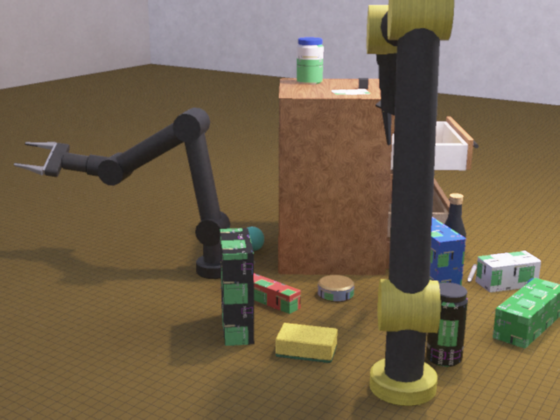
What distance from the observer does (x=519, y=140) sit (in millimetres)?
3310

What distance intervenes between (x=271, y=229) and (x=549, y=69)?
2.489 metres

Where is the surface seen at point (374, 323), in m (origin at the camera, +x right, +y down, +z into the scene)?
(0.207, 0.249, 1.667)

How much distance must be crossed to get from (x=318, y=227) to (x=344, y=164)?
172mm

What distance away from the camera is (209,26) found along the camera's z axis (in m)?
5.183

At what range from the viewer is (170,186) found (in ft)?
8.634

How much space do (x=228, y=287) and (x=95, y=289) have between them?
0.458 metres

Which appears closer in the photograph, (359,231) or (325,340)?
(325,340)

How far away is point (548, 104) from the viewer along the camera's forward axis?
410.4 centimetres

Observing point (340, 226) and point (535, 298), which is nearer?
point (535, 298)

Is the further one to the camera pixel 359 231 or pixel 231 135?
pixel 231 135

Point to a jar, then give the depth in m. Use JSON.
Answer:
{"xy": [451, 327], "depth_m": 1.458}

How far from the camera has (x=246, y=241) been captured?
1571mm

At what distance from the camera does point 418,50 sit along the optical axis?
1.267 metres

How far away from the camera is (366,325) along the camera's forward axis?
1655 mm

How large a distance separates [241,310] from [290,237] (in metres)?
0.381

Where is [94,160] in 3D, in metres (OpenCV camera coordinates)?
(-0.473, -0.126, 1.928)

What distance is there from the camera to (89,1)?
16.255 feet
